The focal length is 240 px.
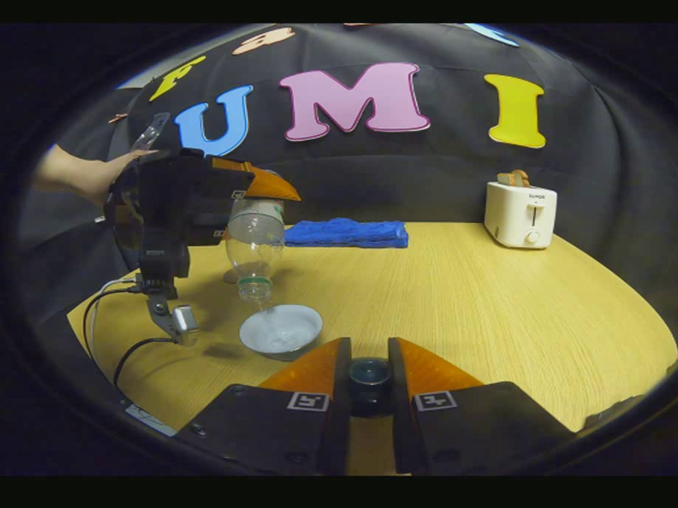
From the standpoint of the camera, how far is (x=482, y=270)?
378 millimetres

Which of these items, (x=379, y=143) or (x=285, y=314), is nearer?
(x=285, y=314)

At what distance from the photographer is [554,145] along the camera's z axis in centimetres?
41.7

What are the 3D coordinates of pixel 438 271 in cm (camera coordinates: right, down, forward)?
(17.9, 3.5, 39.9)

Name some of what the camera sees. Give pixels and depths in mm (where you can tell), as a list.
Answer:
- lid (368, 372): 106 mm
- bottle (254, 239)
- cup (281, 331): 264 mm

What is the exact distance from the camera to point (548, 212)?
37.0cm

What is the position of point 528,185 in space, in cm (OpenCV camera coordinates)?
(46.2, -19.8, 42.6)

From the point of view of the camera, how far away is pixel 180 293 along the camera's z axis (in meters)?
0.405

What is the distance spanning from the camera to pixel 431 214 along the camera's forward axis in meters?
0.666

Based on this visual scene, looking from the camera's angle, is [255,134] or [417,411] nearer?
[417,411]

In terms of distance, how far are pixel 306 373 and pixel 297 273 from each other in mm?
363

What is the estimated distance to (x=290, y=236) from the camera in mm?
635

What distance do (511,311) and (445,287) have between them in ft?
0.384

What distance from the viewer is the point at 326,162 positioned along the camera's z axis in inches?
24.63

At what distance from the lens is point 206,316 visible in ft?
1.072

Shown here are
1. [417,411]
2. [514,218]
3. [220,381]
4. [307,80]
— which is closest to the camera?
[417,411]

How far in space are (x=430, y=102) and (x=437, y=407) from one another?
2.319 feet

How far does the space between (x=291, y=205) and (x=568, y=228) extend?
975mm
